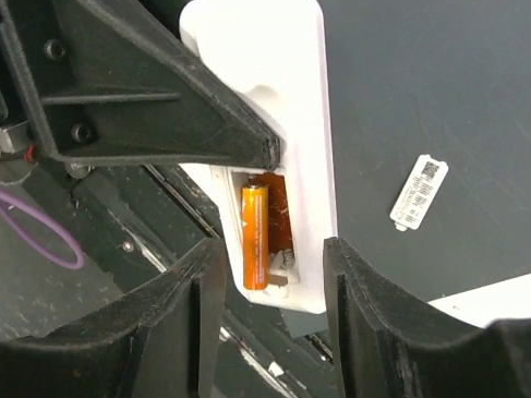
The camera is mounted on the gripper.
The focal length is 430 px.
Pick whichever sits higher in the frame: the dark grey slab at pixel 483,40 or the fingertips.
the dark grey slab at pixel 483,40
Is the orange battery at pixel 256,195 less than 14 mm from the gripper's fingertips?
no
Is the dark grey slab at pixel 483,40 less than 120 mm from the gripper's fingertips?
no
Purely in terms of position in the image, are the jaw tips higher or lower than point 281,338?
higher
